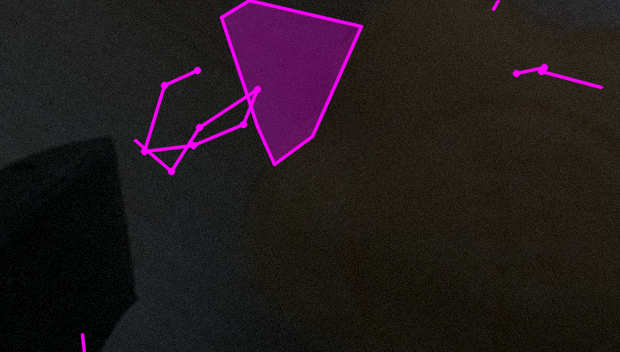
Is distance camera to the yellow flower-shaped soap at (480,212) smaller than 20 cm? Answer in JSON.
{"estimate": true}
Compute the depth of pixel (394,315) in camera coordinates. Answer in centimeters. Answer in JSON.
{"estimate_cm": 8.7}
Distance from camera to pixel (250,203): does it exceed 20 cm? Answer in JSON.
{"estimate": false}
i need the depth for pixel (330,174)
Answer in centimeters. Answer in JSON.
{"estimate_cm": 8.8}
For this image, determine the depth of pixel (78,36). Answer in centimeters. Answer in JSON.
{"estimate_cm": 11.9}
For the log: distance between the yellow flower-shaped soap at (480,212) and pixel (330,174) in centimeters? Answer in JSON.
{"estimate_cm": 1.9}
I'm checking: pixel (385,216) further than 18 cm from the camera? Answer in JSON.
{"estimate": false}
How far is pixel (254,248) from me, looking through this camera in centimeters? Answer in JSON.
{"estimate_cm": 9.3}
